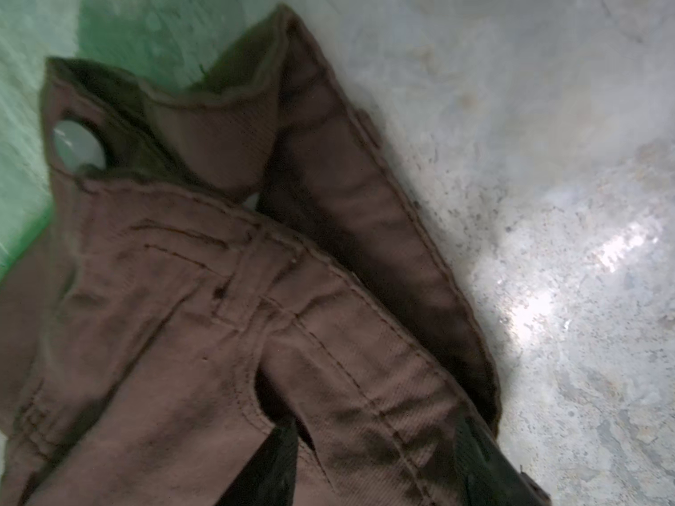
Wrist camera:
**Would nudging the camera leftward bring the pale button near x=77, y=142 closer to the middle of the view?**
yes

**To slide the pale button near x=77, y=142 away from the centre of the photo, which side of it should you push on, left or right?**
right

